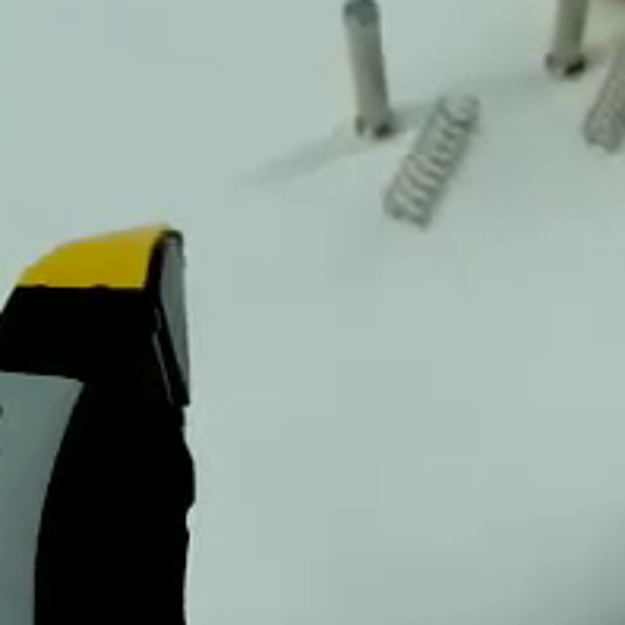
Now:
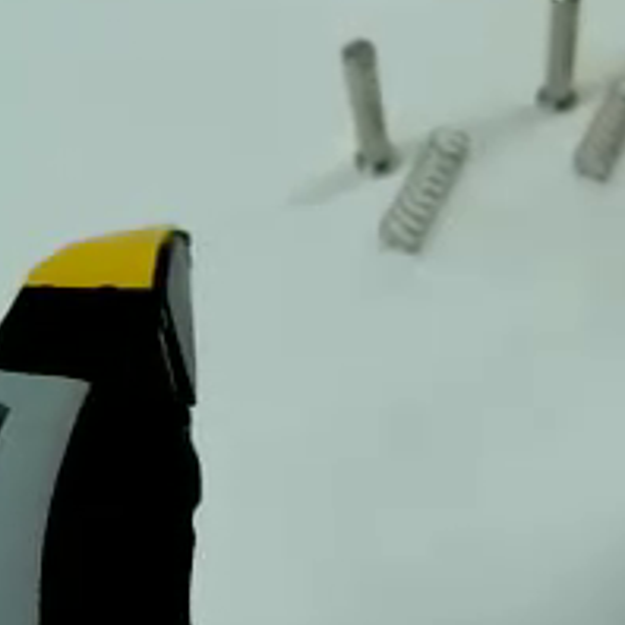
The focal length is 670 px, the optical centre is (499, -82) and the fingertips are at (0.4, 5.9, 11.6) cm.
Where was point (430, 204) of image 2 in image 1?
[437, 173]
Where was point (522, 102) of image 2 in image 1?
[531, 65]
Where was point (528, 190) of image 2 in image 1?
[536, 160]
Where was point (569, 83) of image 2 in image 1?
[579, 47]
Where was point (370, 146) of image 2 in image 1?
[371, 110]
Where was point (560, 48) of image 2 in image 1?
[570, 10]
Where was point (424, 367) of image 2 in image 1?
[428, 346]
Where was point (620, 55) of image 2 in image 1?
out of view
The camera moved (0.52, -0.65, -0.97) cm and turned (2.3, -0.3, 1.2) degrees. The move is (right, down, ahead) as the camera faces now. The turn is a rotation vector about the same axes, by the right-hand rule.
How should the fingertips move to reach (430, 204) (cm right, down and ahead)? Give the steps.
Same point in image 1: (437, 173)
Lens distortion: too large to triangulate
Estimated depth ≈ 22.7 cm
Right of the camera ≈ -2.5 cm
Down from the camera ≈ 10.4 cm
Offset = (right, down, depth) − fingertips = (-2.5, 10.4, 22.7) − (0.4, 5.9, 11.6) = (-2.9, 4.5, 11.1) cm
Would the fingertips close on that exact spot? no
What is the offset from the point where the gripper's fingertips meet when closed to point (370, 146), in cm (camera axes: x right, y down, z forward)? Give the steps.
Same point in image 1: (371, 110)
Lens distortion: too large to triangulate
Estimated depth ≈ 23.5 cm
Right of the camera ≈ -4.8 cm
Down from the camera ≈ 8.5 cm
Offset = (right, down, depth) − fingertips = (-4.8, 8.5, 23.5) − (0.4, 5.9, 11.6) = (-5.2, 2.6, 11.9) cm
Would the fingertips close on that exact spot? no
